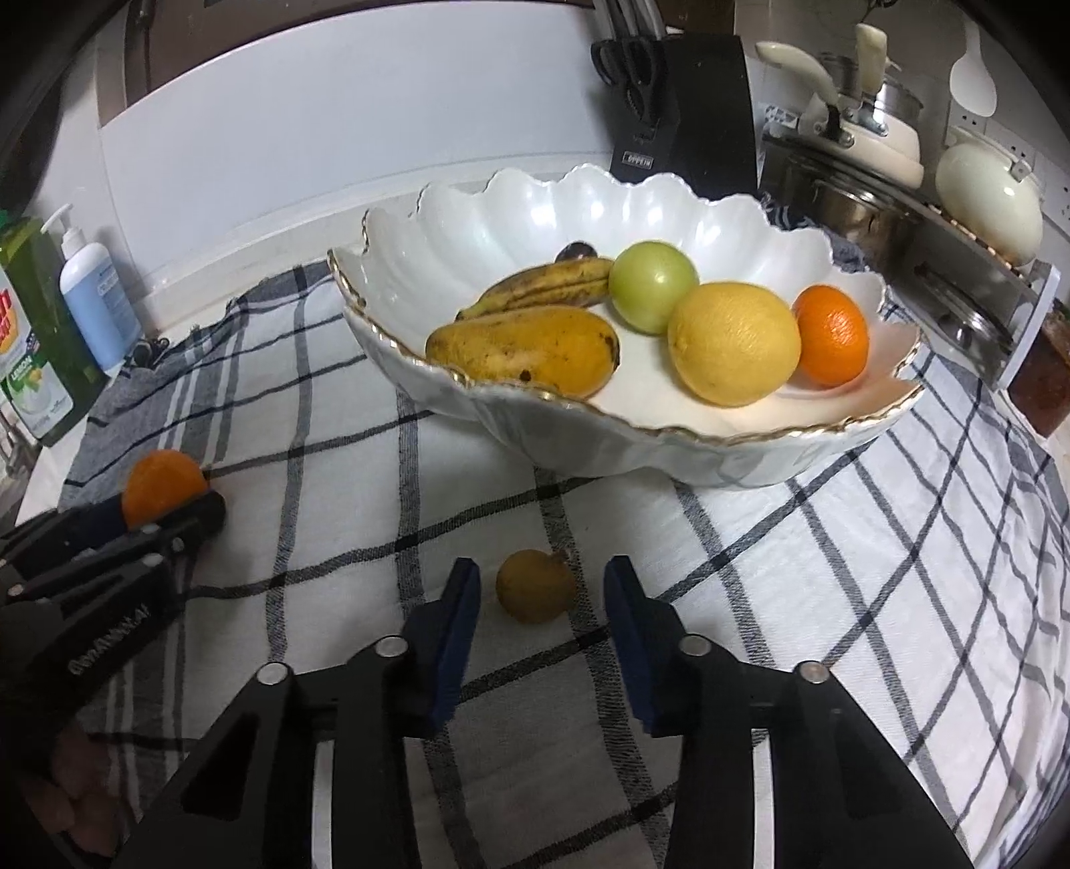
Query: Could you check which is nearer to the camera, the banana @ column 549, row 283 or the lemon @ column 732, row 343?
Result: lemon
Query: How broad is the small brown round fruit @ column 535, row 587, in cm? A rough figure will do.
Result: 2
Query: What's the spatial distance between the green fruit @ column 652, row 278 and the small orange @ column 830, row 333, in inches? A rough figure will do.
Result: 3
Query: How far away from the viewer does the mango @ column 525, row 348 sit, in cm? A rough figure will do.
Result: 14
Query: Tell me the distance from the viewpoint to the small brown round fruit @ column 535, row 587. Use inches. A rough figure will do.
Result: 4
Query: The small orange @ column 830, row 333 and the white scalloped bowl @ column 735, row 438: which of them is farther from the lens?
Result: small orange
